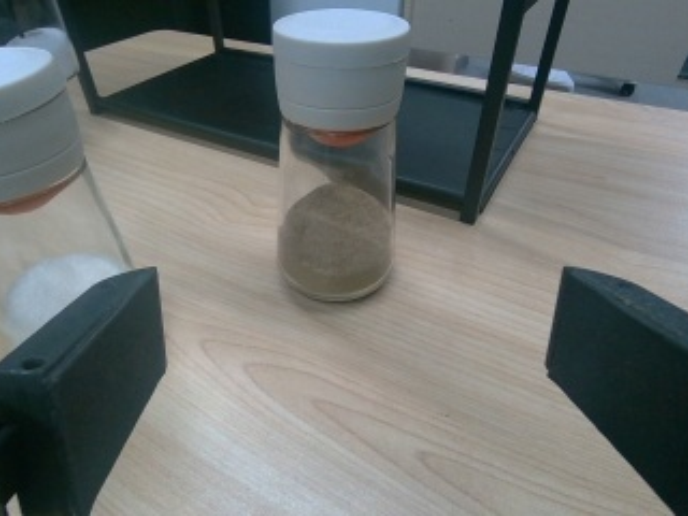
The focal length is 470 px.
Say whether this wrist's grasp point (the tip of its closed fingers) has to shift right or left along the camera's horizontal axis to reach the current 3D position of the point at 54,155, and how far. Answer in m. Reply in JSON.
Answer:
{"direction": "left", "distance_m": 0.106}

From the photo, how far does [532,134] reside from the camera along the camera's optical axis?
47.6 centimetres

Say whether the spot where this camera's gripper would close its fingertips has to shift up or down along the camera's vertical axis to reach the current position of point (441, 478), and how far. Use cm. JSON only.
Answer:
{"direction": "down", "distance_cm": 8.8}

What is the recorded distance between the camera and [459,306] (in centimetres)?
28.5

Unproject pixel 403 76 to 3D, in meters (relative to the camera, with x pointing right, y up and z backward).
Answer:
(0.027, 0.083, -0.215)

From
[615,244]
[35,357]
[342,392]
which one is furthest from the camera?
[615,244]

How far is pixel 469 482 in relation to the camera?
0.202 meters

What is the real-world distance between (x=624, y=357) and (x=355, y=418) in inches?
6.26

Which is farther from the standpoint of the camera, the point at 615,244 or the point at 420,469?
the point at 615,244

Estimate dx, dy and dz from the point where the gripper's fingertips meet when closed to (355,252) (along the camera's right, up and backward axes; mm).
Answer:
(4, 10, -148)

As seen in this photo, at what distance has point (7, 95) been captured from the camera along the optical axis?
5.56 inches

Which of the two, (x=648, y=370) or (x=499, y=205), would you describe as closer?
(x=648, y=370)

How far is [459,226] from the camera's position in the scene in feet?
1.151

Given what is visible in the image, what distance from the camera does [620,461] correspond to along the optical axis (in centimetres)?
21.4

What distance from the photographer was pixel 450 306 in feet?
0.935

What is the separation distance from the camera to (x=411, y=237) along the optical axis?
0.338 m

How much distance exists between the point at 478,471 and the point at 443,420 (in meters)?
0.027

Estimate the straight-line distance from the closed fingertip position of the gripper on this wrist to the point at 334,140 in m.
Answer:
0.127

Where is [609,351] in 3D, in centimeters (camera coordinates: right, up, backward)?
(4.7, -1.7, -8.6)

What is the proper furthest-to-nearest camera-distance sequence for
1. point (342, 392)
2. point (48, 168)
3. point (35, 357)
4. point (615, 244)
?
point (615, 244) → point (342, 392) → point (48, 168) → point (35, 357)

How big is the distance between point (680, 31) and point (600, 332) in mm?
1634

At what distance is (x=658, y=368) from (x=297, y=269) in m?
0.210

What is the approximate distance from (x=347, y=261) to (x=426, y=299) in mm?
60

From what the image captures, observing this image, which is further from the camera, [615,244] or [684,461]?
[615,244]

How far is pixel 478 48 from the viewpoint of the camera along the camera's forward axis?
156.7 cm

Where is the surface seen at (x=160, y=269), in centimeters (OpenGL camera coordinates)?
(-12.1, -0.8, -30.1)

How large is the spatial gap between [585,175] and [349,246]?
0.871ft
